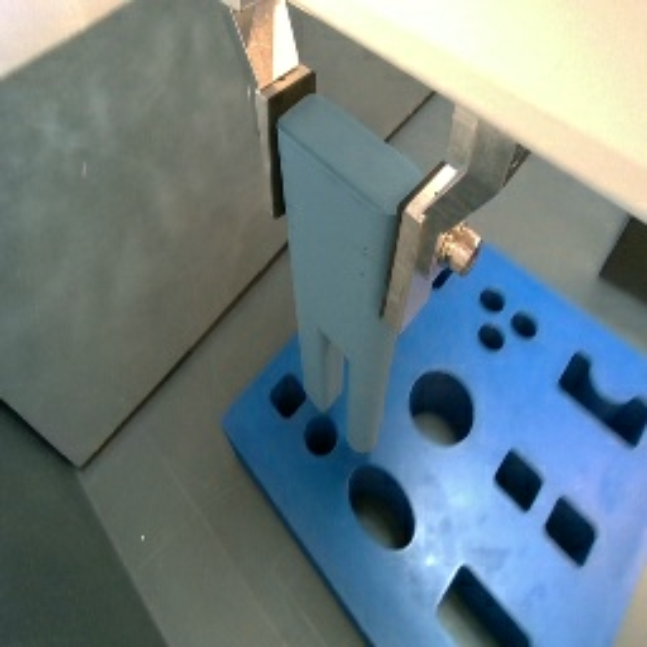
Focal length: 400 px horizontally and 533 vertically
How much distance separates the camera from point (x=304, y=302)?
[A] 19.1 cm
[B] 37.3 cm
[A] 19.1 cm

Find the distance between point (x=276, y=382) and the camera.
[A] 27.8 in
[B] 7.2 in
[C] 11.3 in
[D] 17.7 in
[C] 11.3 in

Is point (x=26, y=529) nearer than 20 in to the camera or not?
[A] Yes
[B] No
[A] Yes

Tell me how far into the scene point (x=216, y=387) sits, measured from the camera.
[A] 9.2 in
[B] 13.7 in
[B] 13.7 in

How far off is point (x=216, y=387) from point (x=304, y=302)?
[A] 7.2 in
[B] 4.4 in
[A] 7.2 in

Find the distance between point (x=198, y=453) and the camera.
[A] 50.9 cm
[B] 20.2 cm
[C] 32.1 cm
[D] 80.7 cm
[C] 32.1 cm

